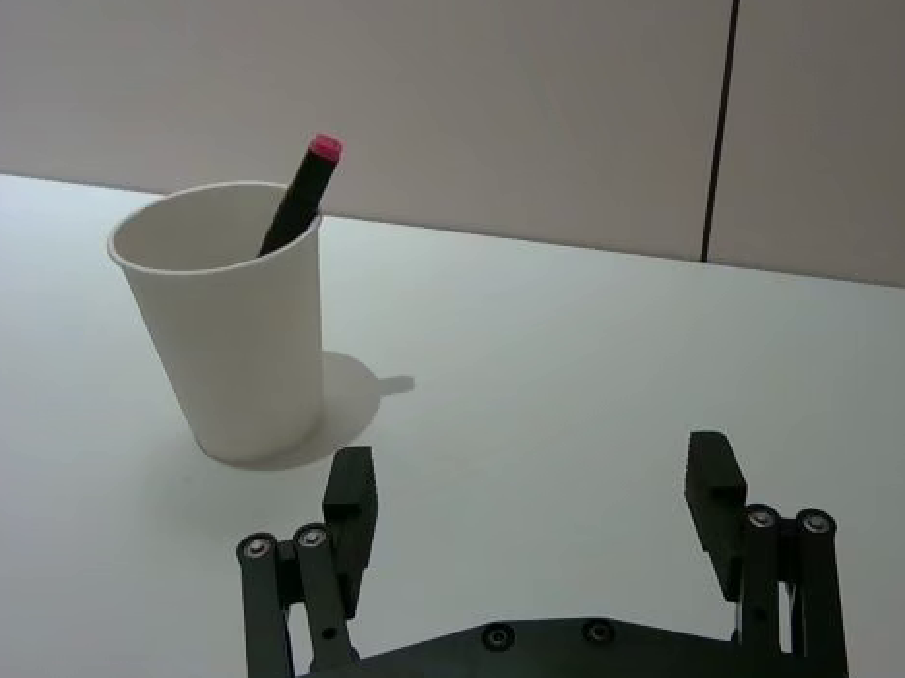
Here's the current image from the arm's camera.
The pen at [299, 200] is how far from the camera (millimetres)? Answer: The distance from the camera to the pen at [299, 200] is 325 mm.
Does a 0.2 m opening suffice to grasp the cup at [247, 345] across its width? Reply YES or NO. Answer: YES
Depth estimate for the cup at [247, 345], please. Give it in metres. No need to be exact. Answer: The cup at [247, 345] is at a depth of 0.31 m.
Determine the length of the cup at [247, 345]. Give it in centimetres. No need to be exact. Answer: In the real world, the longest dimension of the cup at [247, 345] is about 13 cm.
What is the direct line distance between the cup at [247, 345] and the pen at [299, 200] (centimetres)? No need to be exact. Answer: Going straight from the cup at [247, 345] to the pen at [299, 200] covers 6 cm.
